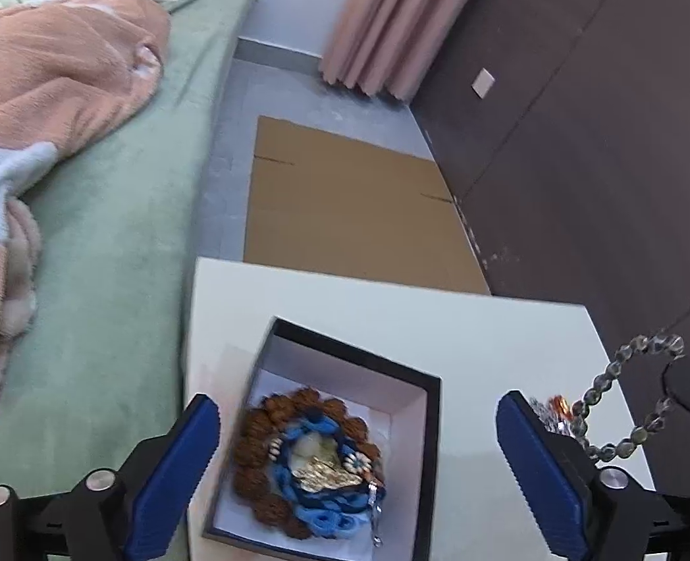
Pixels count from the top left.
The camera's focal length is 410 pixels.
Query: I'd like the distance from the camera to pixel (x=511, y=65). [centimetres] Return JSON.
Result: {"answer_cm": 111.8}
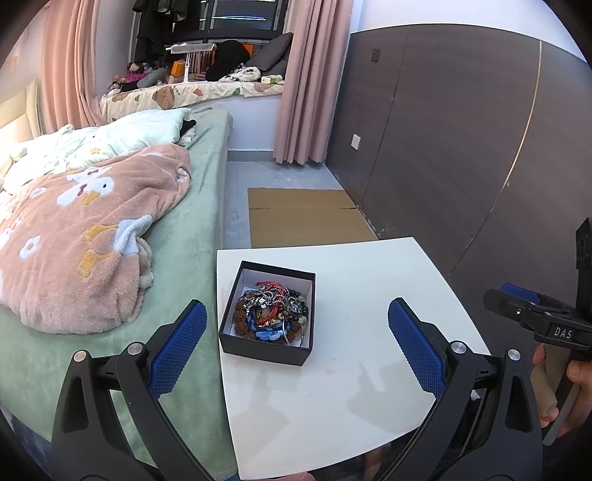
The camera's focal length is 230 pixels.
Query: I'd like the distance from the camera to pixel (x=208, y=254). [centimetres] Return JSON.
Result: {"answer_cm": 40.1}
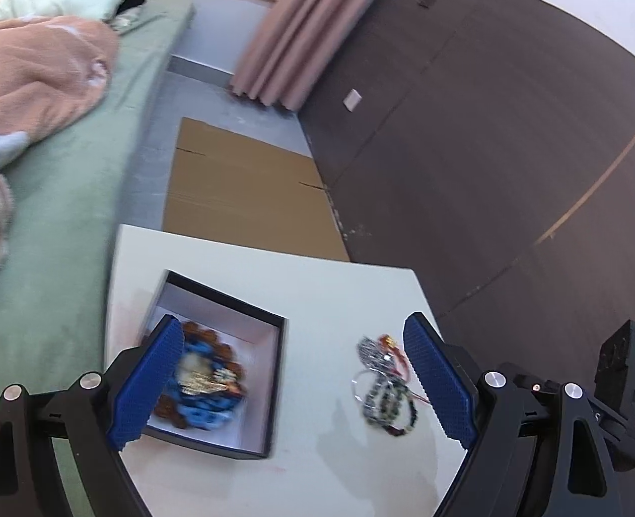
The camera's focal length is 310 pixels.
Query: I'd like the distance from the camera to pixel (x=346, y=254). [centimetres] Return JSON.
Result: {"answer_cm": 121.9}
